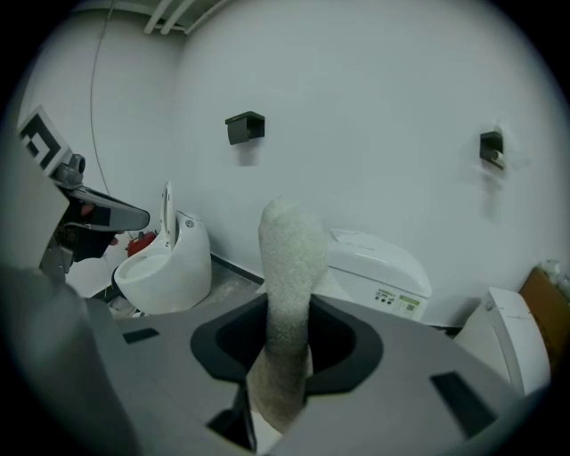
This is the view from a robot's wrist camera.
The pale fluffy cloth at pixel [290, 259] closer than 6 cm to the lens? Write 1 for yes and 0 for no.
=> 0
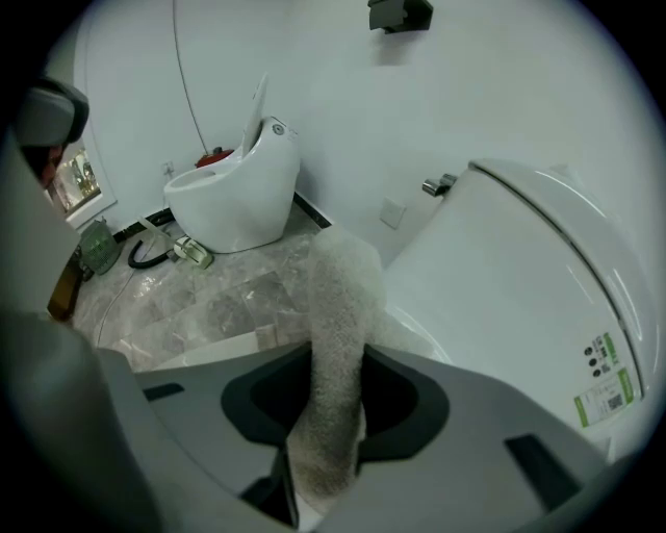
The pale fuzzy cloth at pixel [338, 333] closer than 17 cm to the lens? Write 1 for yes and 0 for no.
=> 1
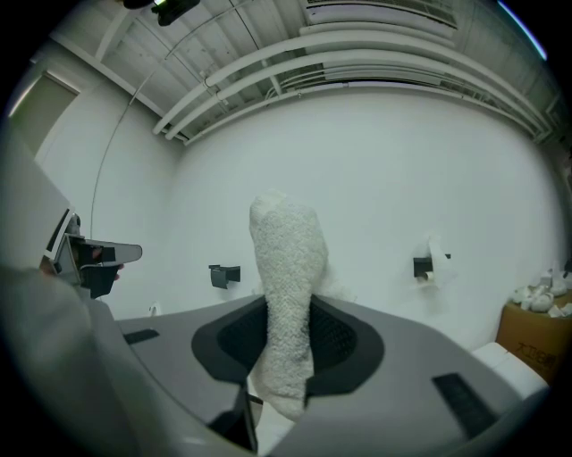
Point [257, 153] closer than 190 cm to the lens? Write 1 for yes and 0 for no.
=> 1
